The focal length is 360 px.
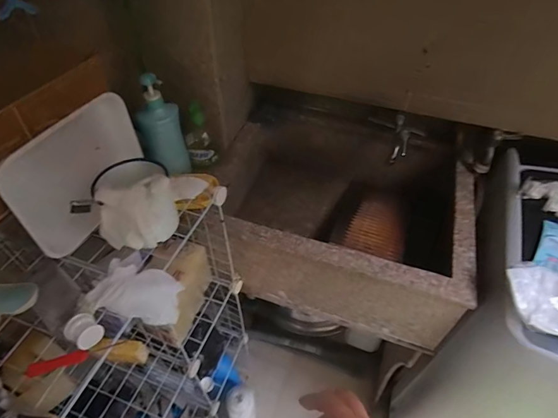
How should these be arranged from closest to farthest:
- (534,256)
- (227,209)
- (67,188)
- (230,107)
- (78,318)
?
1. (78,318)
2. (67,188)
3. (534,256)
4. (230,107)
5. (227,209)

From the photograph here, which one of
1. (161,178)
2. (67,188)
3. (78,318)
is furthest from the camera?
(67,188)

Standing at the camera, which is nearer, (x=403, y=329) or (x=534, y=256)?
(x=534, y=256)

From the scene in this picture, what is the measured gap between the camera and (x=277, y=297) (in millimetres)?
865

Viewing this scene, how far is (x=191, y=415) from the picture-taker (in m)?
0.947

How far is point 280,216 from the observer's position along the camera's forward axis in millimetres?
1064

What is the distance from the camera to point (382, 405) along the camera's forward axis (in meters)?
1.190

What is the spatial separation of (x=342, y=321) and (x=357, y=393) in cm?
58.1

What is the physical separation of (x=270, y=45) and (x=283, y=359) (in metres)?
1.099

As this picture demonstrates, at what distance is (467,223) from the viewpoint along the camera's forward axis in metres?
0.769

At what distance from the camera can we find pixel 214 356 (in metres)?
1.032

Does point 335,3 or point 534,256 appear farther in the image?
point 335,3

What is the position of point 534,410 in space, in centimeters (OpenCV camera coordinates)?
(70.7, 55.8, 99.3)

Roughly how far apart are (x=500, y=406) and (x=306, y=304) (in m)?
0.701

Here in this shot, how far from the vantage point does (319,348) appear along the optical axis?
1354 mm

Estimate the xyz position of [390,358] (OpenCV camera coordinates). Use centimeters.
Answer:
(39.2, 52.6, 126.3)

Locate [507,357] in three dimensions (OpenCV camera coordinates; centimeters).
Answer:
(63.9, 41.6, 100.2)

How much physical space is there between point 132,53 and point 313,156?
58.6cm

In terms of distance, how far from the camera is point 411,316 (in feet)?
2.423

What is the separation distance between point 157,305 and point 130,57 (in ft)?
1.810

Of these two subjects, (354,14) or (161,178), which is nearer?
(161,178)

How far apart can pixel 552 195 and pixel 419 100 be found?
0.337m

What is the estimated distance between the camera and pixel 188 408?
3.107ft
